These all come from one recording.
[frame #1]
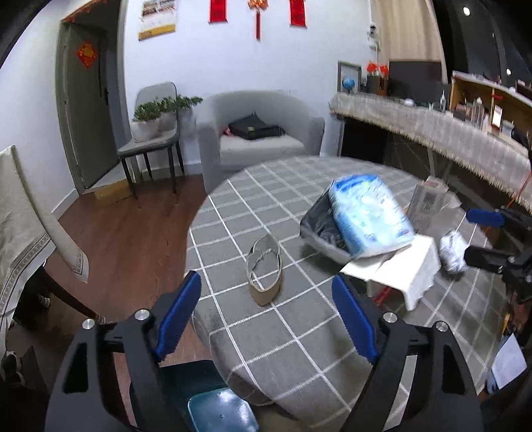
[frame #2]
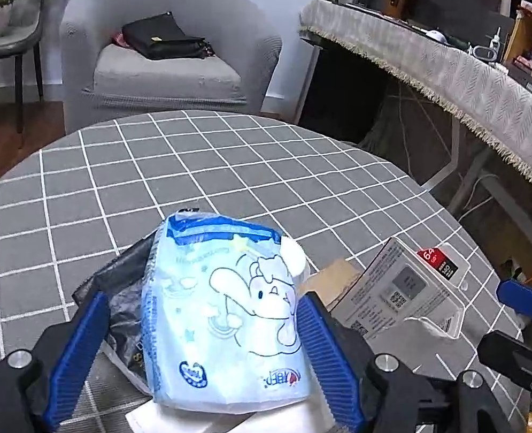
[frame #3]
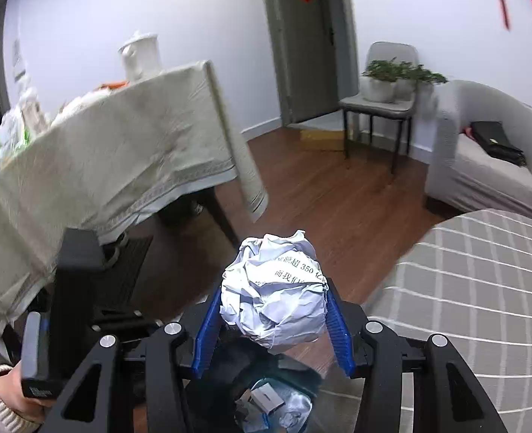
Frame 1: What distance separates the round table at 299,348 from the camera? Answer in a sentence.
The distance between the lens and the round table at 299,348 is 12.0 centimetres.

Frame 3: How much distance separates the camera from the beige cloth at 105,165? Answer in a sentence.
Measured from the camera, the beige cloth at 105,165 is 36.5 centimetres away.

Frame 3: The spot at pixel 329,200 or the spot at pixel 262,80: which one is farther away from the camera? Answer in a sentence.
Of the spot at pixel 329,200 and the spot at pixel 262,80, the one sitting further away is the spot at pixel 262,80.

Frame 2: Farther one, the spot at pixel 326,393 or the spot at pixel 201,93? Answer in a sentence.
Between the spot at pixel 326,393 and the spot at pixel 201,93, the one lying at greater depth is the spot at pixel 201,93.

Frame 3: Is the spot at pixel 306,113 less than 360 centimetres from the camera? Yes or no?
Yes

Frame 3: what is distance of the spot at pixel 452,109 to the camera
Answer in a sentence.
Measured from the camera, the spot at pixel 452,109 is 60.8 centimetres away.

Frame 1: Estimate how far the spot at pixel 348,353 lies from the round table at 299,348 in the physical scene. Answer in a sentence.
Between the round table at 299,348 and the spot at pixel 348,353, the distance is 3.6 centimetres.

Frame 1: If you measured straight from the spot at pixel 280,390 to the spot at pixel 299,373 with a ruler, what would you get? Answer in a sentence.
The estimated distance from the spot at pixel 299,373 to the spot at pixel 280,390 is 1.8 centimetres.

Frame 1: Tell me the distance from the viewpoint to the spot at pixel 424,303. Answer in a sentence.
The distance from the camera to the spot at pixel 424,303 is 13.6 centimetres.

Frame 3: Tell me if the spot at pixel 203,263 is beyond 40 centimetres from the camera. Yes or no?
Yes

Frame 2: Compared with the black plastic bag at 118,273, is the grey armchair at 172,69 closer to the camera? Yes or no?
No

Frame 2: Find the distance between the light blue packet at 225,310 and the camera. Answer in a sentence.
Relative to the camera, the light blue packet at 225,310 sits at a depth of 10.3 centimetres.

